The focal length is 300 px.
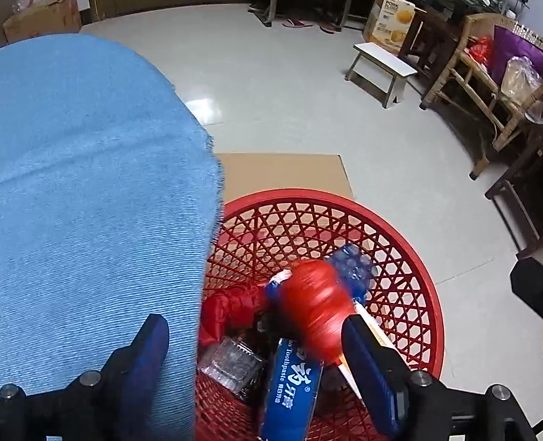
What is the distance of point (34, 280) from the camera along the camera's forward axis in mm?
142

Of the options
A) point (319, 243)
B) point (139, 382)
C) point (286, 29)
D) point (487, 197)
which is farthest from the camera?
point (286, 29)

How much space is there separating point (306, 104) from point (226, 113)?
14.60 inches

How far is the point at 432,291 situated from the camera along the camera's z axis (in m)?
0.248

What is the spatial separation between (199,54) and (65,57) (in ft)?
4.418

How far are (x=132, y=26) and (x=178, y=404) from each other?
228.5cm

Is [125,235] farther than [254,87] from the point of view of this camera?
No

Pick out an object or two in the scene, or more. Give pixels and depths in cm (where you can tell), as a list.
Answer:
- blue cloth (35, 200): 17.1 cm
- red mesh basket (414, 297)
- blue toothpaste box (293, 395): 21.5 cm
- red crumpled wrapper (229, 312): 26.5 cm

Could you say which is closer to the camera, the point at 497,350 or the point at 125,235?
the point at 125,235

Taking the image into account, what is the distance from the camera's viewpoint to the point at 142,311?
0.148 metres

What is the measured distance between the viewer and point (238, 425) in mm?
204

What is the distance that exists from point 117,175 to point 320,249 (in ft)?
0.696

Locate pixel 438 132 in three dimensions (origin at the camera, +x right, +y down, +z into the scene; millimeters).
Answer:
(896, -485, 1376)

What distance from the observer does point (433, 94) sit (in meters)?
1.394

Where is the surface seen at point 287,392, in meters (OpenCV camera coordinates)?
(0.015, 0.141, 0.217)

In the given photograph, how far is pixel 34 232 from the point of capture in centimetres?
15.8

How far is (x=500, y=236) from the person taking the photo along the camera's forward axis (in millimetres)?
1076

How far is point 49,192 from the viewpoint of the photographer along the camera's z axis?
17.6 centimetres
